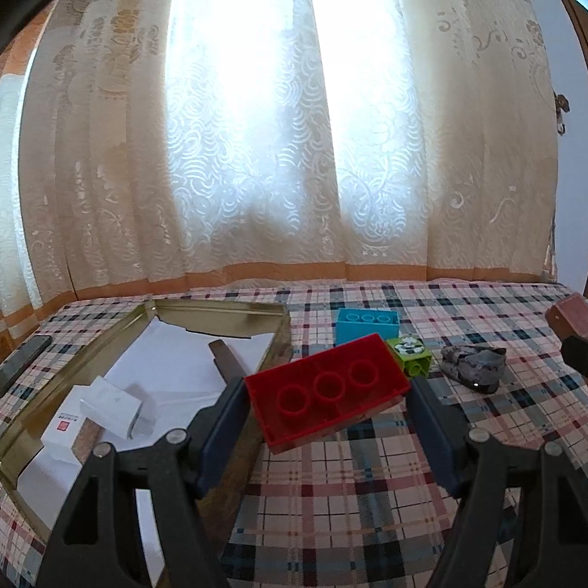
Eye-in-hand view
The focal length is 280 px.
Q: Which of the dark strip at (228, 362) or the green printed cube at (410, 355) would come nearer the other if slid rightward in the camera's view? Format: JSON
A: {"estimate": "the dark strip"}
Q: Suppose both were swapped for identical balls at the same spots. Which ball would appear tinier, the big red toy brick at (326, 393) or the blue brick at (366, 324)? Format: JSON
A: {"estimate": "the blue brick"}
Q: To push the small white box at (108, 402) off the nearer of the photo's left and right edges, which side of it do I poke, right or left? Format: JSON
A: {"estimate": "right"}
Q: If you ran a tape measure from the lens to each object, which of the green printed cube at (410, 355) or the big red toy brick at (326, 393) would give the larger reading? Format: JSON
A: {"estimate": "the green printed cube"}
